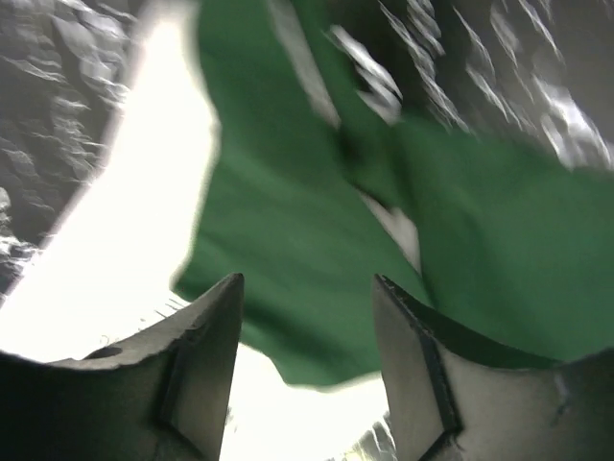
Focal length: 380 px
straight-line distance the surface at 165,19 to the surface at 420,96: 8.0 inches
camera depth of the surface at 420,96: 10.4 inches
depth at the surface at 165,19: 11.3 inches
the surface at 171,254 distance from lens: 13.8 inches
range to the surface at 543,15: 9.2 inches
straight-line distance the surface at 171,254 to the surface at 330,163: 6.8 inches
the surface at 347,125 depth value: 11.0 inches
distant one of the surface at 58,197, the surface at 330,163: the surface at 58,197
